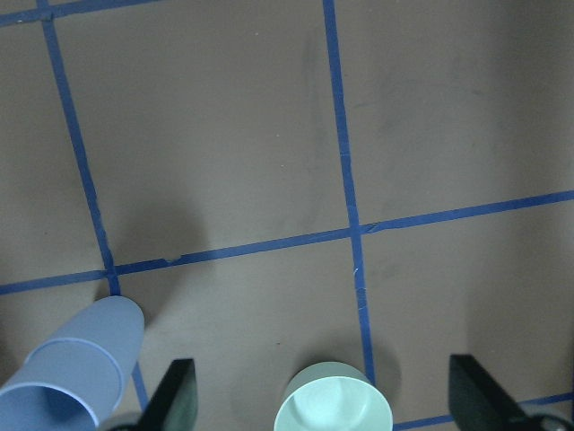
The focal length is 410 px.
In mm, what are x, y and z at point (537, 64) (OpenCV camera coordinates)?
(229, -139, 386)

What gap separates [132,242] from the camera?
405 millimetres

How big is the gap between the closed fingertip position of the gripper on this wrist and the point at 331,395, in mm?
329

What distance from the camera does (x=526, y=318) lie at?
44.8cm

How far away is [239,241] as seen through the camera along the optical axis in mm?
410

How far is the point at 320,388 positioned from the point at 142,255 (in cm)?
23.7

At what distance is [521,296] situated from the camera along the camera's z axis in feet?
1.45

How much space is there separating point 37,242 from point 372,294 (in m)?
0.34

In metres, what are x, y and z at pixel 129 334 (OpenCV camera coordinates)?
(-0.143, 0.107, 0.364)

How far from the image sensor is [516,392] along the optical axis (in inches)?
18.50

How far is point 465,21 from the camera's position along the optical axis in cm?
37.4

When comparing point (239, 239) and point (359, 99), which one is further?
point (239, 239)

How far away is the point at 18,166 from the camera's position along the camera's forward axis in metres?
0.38

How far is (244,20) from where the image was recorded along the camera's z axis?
36.3 cm

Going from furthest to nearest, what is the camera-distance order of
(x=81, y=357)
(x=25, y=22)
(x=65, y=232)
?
(x=65, y=232) > (x=25, y=22) > (x=81, y=357)

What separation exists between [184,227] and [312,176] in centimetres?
13.4

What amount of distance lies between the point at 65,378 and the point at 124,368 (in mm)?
55

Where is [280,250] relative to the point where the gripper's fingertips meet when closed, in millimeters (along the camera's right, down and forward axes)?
(-23, -23, 255)

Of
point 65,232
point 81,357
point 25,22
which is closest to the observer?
point 81,357

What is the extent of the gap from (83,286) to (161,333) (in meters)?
0.09

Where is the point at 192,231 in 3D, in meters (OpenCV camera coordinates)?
(-0.098, 0.018, 0.406)

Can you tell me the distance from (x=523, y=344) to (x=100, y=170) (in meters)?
0.48

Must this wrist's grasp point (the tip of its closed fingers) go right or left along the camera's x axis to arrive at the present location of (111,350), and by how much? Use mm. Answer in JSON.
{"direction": "left", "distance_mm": 154}

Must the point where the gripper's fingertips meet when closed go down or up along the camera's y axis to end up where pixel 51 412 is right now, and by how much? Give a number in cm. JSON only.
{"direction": "down", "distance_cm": 9.4}

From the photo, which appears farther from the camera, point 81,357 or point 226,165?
point 226,165

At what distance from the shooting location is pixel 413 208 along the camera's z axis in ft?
1.35
